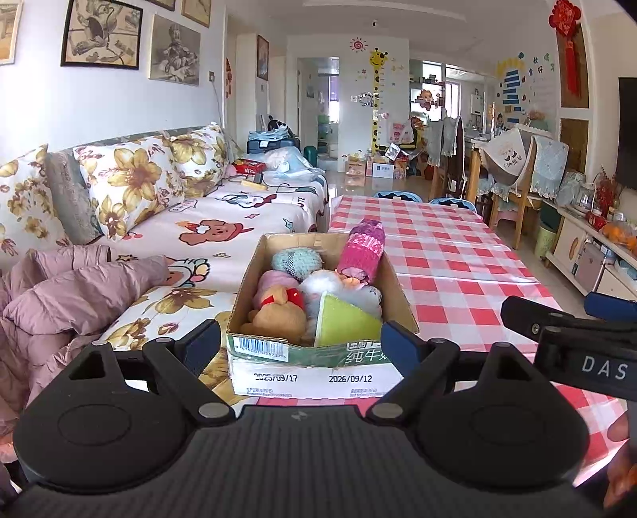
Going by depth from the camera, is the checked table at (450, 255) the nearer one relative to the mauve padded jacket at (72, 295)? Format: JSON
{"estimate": false}

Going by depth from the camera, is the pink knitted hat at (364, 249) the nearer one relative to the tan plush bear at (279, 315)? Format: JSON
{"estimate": false}

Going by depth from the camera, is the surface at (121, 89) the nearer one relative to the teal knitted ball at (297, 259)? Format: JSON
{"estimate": false}

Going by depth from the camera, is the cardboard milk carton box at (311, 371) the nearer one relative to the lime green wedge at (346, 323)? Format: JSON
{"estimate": true}

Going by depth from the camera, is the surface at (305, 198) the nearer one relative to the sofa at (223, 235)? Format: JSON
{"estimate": false}

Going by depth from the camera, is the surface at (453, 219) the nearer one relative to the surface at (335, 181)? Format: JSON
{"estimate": true}

